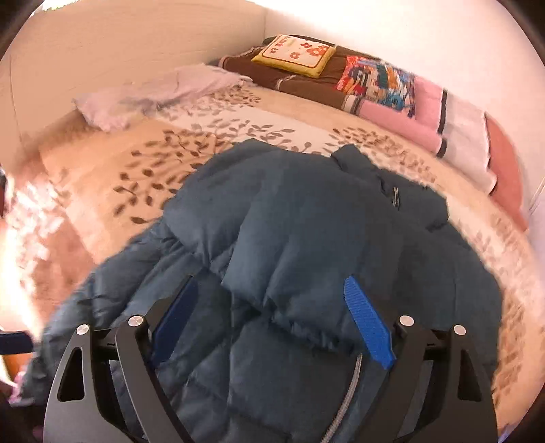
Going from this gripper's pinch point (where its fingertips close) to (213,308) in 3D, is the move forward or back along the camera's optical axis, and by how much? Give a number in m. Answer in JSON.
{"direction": "forward", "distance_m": 0.024}

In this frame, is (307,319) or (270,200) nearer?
(307,319)

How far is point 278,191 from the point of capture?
171mm

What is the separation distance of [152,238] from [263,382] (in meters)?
0.171

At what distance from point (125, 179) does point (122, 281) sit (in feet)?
0.699

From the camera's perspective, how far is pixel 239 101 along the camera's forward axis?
0.606m

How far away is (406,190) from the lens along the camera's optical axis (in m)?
0.311

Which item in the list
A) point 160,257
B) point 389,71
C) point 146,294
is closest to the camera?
point 146,294

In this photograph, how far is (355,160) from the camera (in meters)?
0.319

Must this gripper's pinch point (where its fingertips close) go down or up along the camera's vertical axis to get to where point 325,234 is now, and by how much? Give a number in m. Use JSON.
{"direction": "up", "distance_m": 0.029}

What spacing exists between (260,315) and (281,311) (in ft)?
0.068

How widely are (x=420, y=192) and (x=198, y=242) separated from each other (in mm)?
369

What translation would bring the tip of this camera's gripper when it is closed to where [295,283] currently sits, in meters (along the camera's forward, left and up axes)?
(0.013, -0.016, -0.005)

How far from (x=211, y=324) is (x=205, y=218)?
0.310 ft

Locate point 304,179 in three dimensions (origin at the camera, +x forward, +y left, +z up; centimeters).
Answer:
(17.5, -2.9, 3.8)

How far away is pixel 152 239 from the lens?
0.635ft

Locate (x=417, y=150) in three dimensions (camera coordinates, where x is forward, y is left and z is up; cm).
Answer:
(58.4, -52.8, 26.4)

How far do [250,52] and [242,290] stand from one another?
122.2 centimetres

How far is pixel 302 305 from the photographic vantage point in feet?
0.461

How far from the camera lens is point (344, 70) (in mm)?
761

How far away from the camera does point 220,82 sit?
2.227ft

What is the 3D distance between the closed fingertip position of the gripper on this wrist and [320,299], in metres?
0.040

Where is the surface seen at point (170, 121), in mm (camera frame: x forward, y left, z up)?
(451, 255, 261)

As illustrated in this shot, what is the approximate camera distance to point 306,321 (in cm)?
14.0

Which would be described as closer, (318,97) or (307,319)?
(307,319)

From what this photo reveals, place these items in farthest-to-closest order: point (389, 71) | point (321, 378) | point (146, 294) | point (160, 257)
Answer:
point (389, 71) → point (160, 257) → point (146, 294) → point (321, 378)

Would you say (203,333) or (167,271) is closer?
(203,333)
